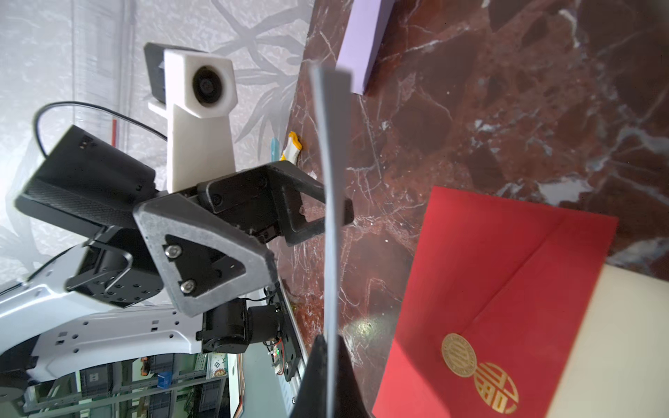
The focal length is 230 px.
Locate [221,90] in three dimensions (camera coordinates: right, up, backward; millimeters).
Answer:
(-67, 71, -149)

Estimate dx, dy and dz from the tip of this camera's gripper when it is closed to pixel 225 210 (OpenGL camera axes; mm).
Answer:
(-72, 51, -72)

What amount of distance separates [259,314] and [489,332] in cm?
39.6

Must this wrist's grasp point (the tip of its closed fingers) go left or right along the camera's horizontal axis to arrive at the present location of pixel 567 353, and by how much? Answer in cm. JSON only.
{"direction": "right", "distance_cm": 12.7}

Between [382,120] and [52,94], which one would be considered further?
[52,94]

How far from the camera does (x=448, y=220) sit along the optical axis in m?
0.191

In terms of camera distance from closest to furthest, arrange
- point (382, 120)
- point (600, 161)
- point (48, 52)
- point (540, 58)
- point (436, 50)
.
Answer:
point (600, 161) → point (540, 58) → point (436, 50) → point (382, 120) → point (48, 52)

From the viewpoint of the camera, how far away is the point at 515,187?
0.154 metres

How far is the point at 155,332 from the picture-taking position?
0.354m

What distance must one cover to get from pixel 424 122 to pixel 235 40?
512 millimetres

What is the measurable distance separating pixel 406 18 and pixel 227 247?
0.292 m

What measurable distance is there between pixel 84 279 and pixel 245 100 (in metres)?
0.485

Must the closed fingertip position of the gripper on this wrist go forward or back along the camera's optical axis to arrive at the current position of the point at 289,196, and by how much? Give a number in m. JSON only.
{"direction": "forward", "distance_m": 0.093}

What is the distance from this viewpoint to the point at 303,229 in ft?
0.616

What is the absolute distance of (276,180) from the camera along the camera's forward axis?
7.30 inches

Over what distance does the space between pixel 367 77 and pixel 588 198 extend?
0.829ft

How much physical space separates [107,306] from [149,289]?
4.7 cm

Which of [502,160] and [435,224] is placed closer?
[502,160]

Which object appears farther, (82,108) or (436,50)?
(82,108)

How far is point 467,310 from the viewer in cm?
17.0

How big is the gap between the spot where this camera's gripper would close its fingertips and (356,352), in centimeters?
21.3

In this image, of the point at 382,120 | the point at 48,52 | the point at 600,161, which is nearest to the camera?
the point at 600,161

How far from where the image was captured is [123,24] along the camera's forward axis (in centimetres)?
45.1

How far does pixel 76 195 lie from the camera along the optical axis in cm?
16.4

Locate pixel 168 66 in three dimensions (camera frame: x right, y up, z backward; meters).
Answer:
(-0.087, 0.074, -0.129)

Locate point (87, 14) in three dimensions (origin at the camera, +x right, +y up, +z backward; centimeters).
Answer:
(-43.7, 33.5, -42.8)

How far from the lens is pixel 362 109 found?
315mm
